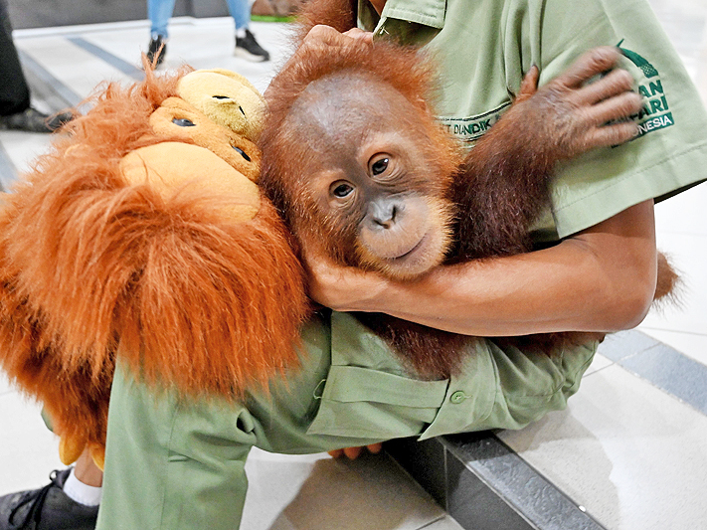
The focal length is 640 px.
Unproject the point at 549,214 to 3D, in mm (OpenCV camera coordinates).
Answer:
(234, -61, 773)

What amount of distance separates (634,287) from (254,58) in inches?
141

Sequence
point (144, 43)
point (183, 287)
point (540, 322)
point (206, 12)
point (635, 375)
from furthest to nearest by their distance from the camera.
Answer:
point (206, 12), point (144, 43), point (635, 375), point (540, 322), point (183, 287)

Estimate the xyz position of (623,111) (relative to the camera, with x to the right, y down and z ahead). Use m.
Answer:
(0.28, -0.16, 0.67)

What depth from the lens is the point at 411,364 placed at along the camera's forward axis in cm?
84

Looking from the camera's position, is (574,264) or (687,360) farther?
(687,360)

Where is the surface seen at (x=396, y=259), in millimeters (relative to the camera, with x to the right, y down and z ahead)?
(50, -7, 754)

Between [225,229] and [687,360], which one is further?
[687,360]

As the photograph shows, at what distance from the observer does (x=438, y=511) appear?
3.56 ft

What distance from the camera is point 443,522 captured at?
106 centimetres

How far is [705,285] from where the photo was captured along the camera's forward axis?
1628 millimetres

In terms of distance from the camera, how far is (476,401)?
886 millimetres

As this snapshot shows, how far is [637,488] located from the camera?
98 cm

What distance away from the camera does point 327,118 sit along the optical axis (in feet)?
2.46

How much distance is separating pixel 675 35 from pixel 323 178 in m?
4.84

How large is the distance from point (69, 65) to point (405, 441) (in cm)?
348

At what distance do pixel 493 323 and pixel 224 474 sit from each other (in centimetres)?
38

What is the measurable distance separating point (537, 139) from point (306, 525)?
72 cm

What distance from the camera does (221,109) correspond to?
79cm

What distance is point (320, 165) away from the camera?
2.50 feet

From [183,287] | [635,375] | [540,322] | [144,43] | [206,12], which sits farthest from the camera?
[206,12]

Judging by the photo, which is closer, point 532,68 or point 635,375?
point 532,68

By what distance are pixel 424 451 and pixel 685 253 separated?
111 centimetres
